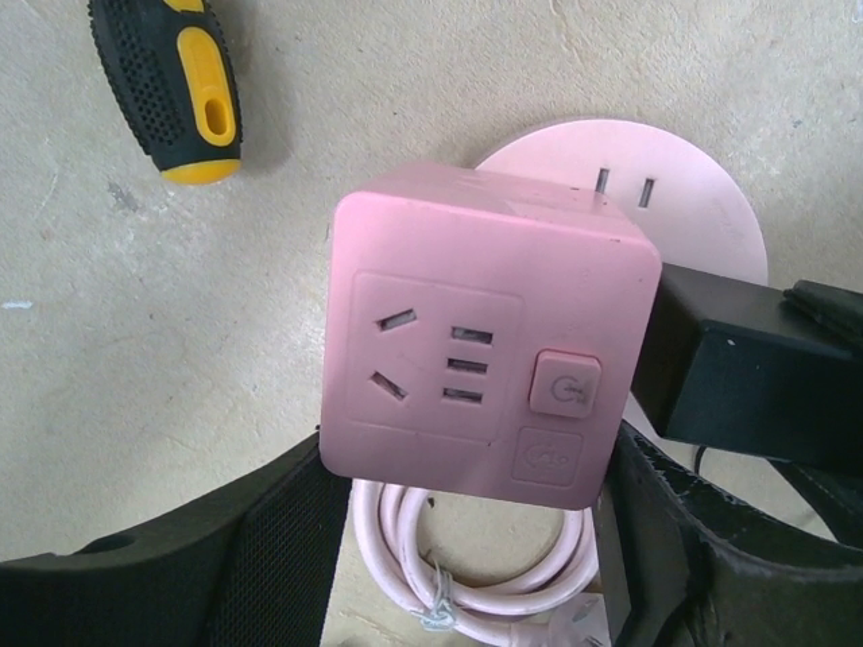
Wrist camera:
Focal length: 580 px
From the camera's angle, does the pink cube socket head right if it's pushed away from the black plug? No.
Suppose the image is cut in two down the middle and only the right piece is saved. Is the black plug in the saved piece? Yes.
